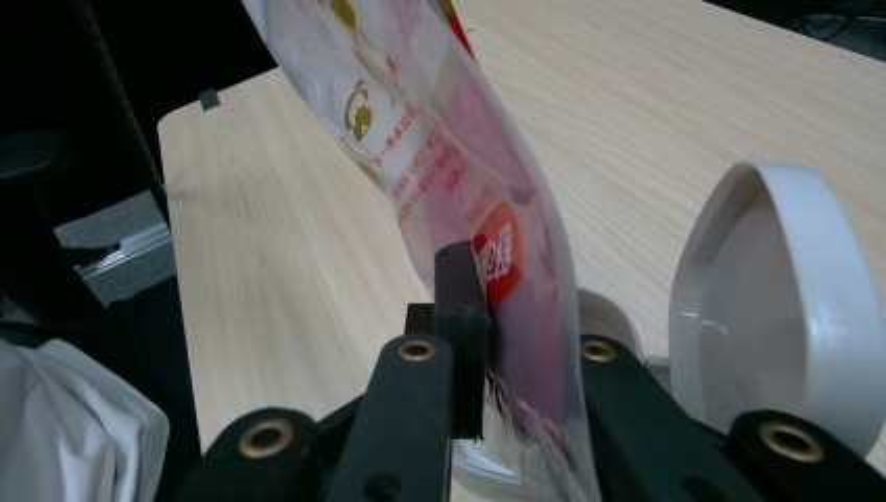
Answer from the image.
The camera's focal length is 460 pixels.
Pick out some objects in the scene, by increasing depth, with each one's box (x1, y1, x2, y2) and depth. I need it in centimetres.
1. white plastic container: [453, 163, 886, 500]; 9.1 cm
2. white cloth: [0, 339, 169, 502]; 30.5 cm
3. black office chair: [0, 0, 274, 500]; 98.3 cm

